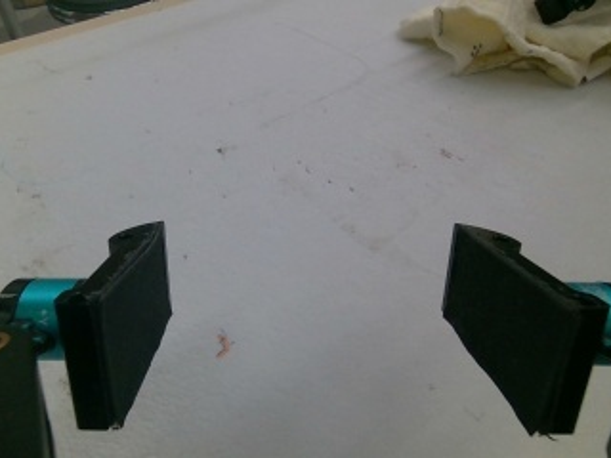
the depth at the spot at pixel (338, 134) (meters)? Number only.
0.290
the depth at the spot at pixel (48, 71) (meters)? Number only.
0.334
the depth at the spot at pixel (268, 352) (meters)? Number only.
0.178
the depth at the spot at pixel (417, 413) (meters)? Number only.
0.166
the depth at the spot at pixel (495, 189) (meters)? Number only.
0.260
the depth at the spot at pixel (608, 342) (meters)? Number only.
0.075
